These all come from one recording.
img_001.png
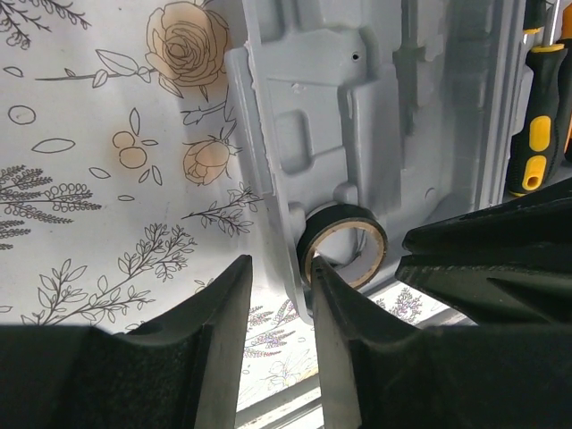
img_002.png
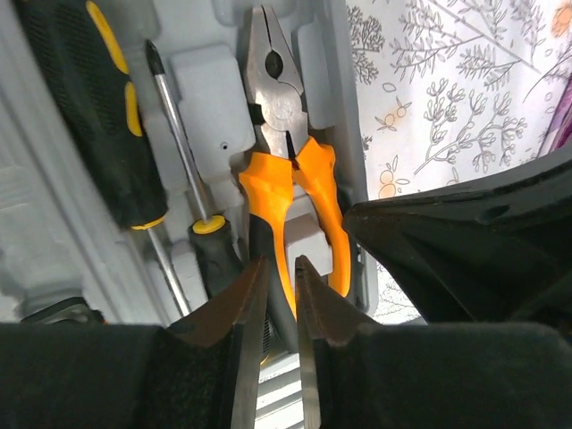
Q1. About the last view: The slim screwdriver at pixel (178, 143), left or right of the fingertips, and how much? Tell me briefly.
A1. 1.5 in to the left or so.

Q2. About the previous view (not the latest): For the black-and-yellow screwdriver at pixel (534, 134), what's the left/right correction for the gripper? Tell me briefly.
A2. Just about 5.6 in to the right.

